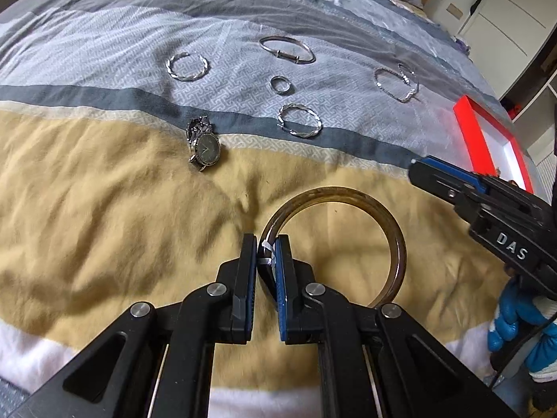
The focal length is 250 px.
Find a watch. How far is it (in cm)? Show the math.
Pixel: (203, 141)
Edges: (188, 145), (219, 141)
Size in pixels = sqrt((219 - 188)^2 + (145 - 141)^2) = 31 px
Real size: about 2.2 cm
Depth = focal length * real size / size in pixels = 250 * 2.2 / 31 = 17.7 cm
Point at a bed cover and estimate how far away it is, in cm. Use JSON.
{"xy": [76, 209], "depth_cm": 11.9}
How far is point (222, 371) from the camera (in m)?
0.101
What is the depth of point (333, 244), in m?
0.154
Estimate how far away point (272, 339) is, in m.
0.114
